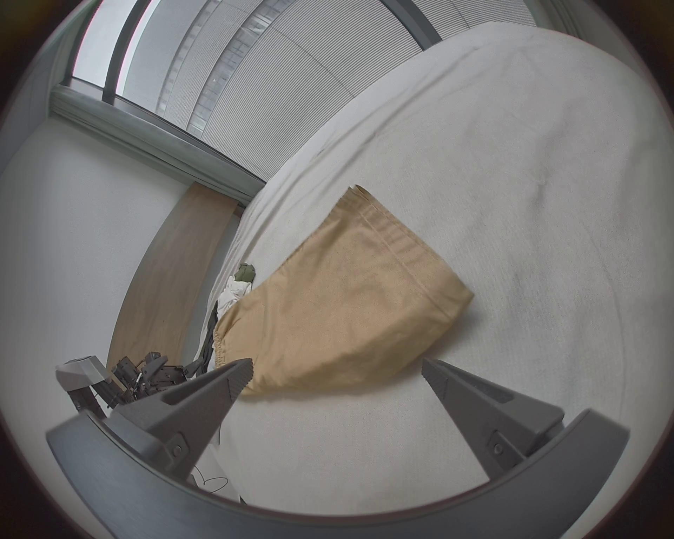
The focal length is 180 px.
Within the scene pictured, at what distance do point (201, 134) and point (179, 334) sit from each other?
50.07 inches

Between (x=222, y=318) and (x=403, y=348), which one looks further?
(x=222, y=318)

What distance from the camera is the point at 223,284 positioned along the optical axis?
30.72 inches

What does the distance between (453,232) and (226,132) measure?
4.624ft

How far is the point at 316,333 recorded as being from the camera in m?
0.199

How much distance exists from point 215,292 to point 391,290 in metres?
0.969

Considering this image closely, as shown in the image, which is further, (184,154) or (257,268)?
(184,154)

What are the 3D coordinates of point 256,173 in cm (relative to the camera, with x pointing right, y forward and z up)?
(-58.8, 117.4, 71.3)

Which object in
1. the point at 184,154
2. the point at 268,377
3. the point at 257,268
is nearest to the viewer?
the point at 268,377

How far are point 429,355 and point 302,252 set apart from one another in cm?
25.6

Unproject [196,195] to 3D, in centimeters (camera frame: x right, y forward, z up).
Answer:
(-100.3, 104.8, 53.5)

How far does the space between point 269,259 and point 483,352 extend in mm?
465

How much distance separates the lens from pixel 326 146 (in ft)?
1.765

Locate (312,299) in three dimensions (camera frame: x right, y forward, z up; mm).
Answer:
(-33, 254, -41)

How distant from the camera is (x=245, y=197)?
1.233 m

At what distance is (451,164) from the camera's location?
17.6 centimetres

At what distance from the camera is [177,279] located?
83.9 cm

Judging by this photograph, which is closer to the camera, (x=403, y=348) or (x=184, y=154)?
(x=403, y=348)

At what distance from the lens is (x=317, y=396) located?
0.618ft

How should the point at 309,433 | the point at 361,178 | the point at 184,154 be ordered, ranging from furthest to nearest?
1. the point at 184,154
2. the point at 361,178
3. the point at 309,433

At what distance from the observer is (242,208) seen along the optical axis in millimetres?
1308

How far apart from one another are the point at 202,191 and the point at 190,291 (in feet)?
2.451

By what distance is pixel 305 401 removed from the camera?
0.198 m
